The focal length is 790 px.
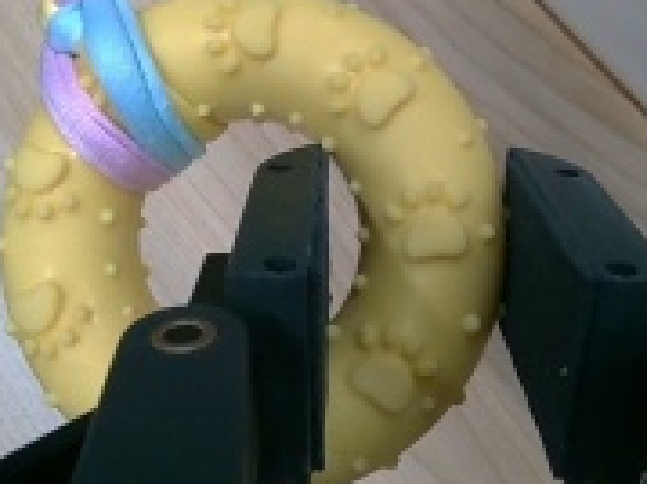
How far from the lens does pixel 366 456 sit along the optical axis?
0.315 ft

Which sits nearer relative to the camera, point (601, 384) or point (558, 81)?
point (601, 384)

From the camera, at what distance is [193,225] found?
0.722 ft

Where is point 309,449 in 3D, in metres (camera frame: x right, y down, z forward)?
(-0.001, 0.021, 0.081)

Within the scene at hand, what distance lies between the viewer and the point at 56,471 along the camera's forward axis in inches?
2.72

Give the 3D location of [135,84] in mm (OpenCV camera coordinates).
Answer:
(-22, -19, 94)

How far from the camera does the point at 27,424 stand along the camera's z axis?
0.212m

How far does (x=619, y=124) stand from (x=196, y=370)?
0.177m

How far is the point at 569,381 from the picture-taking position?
0.078 m

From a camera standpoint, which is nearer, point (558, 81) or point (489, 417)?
point (489, 417)

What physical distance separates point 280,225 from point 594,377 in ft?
0.116

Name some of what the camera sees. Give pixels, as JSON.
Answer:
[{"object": "yellow rubber ring toy", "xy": [222, 243]}]

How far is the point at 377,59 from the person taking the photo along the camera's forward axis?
0.093m

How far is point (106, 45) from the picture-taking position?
0.306 feet

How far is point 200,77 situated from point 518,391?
0.132m

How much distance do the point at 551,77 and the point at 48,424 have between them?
0.166m

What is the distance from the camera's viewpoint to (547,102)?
0.711 ft

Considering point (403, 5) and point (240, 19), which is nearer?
point (240, 19)
